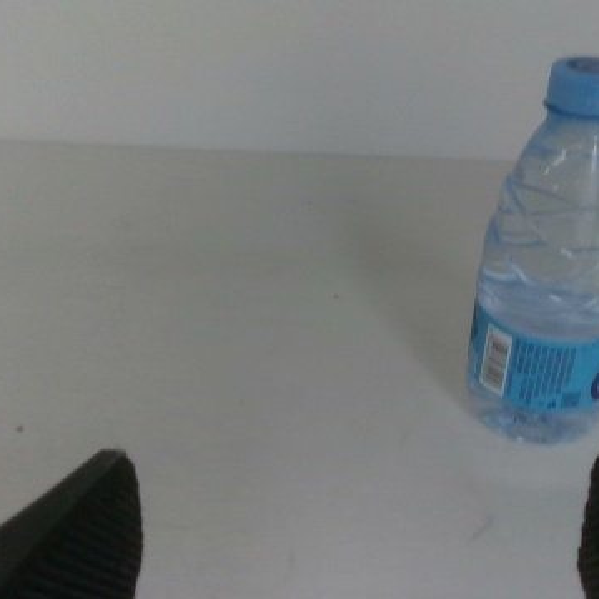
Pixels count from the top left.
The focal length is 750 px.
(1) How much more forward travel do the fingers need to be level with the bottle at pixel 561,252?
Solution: about 18.4 cm
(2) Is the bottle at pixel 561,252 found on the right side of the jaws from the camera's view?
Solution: yep
